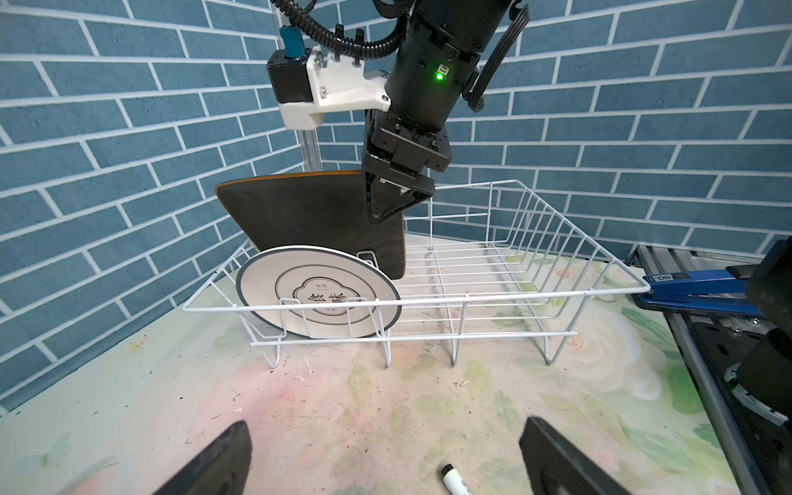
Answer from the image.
**Question:** In the wrist cam, what up/down offset separates the end effector's pointing axis from the marker @ [452, 478] (metres)? Answer in JSON. Use signs: + is down.
**Answer:** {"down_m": 0.163}

**Question:** How far to the side of the end effector does the marker @ [452, 478] lie (metres)? Answer in JSON. Positive means right.
**Answer:** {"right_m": 0.059}

**Question:** How big is the gap between the gripper tips and the round plate @ [309, 274] (metres)? Answer in JSON.
**Answer:** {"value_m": 0.215}

